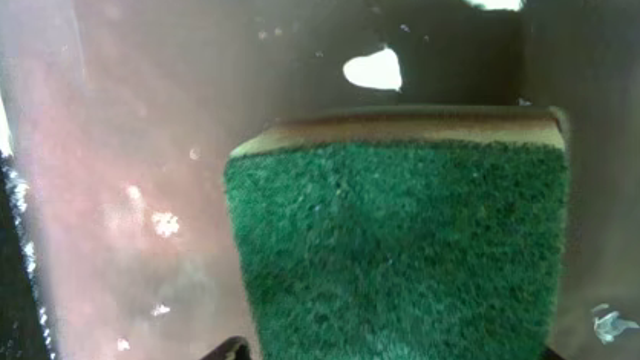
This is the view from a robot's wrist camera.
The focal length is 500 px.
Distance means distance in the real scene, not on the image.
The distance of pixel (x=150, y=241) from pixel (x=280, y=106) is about 0.05 meters.
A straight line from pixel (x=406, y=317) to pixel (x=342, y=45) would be 0.05 meters long.
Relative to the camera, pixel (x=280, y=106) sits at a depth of 0.11 meters.
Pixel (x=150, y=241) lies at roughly 0.12 meters from the camera.
